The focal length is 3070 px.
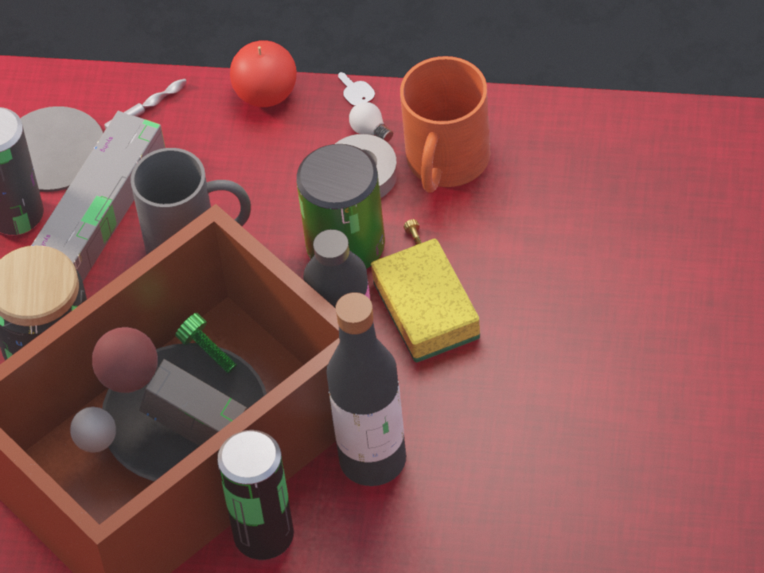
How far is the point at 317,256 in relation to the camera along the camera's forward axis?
2664 mm

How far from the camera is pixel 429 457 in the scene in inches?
106.79

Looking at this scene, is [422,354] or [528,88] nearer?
[422,354]

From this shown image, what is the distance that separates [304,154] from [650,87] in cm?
122.4

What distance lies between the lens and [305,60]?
4.122 meters

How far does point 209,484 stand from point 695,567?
423 mm

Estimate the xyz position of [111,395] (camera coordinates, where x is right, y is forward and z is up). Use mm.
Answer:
(-242, 2735, -97)

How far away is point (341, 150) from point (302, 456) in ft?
0.939

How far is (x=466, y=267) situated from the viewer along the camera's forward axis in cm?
283.0

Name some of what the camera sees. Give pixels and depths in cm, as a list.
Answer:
- sponge (426, 300): 277.2 cm

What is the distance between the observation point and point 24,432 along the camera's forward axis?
2721 millimetres

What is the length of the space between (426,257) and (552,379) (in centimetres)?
16.4

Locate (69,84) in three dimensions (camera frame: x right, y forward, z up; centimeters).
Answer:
(-30.5, 298.8, 19.7)

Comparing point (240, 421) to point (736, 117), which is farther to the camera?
point (736, 117)

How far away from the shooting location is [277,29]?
4.157 metres

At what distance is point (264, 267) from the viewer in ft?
8.857

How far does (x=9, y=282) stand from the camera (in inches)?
107.44

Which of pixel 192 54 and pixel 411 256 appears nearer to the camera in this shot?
pixel 411 256
